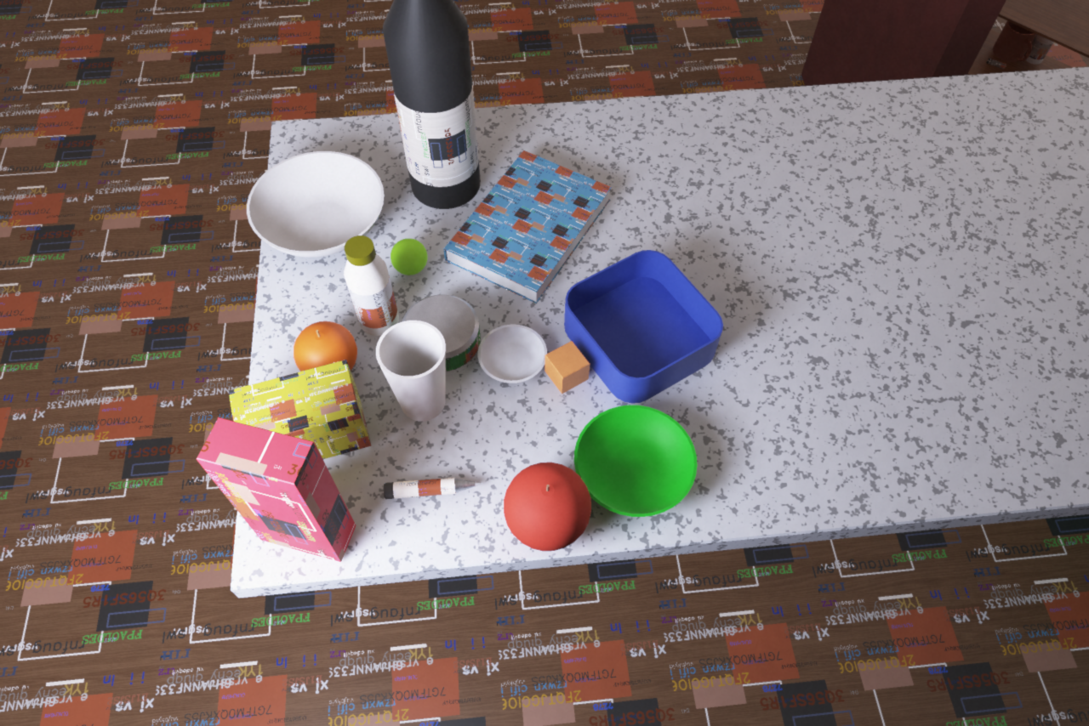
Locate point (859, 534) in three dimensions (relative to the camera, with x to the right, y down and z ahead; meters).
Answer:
(0.319, 0.174, 0.874)

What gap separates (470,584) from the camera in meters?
1.620

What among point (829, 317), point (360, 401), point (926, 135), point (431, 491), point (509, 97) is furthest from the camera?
point (509, 97)

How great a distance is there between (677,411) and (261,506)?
0.432 m

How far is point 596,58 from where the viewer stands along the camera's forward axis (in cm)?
239.6

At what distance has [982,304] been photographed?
1000 mm

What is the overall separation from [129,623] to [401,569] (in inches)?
39.76

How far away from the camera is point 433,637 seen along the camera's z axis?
1.569m

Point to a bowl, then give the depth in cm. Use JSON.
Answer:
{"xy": [315, 203], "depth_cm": 107.0}

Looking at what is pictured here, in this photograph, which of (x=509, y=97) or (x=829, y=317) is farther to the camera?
(x=509, y=97)

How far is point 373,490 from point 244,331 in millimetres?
1166

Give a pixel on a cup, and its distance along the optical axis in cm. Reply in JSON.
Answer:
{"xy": [414, 358], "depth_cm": 89.9}

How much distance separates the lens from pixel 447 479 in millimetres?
864

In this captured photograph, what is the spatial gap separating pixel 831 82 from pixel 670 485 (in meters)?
1.645

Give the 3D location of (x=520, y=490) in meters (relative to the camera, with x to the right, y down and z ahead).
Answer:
(-0.022, 0.119, 0.799)

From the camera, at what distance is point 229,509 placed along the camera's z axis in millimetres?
1695

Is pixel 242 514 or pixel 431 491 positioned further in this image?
pixel 431 491

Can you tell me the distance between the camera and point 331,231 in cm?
104.7

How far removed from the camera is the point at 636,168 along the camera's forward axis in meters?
1.109
